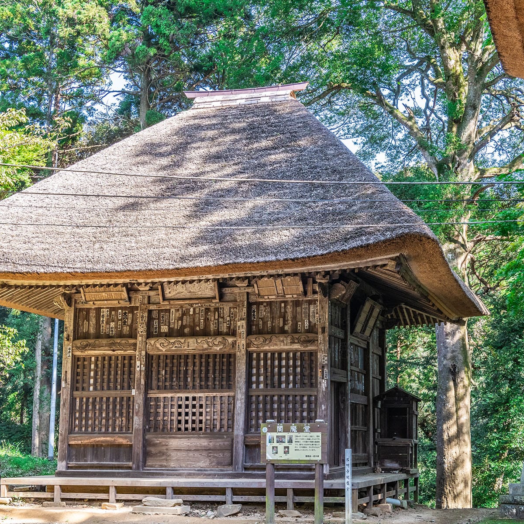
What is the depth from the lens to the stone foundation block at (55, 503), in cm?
1074.2
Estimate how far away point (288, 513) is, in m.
9.852
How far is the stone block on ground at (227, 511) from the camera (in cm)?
1000.8
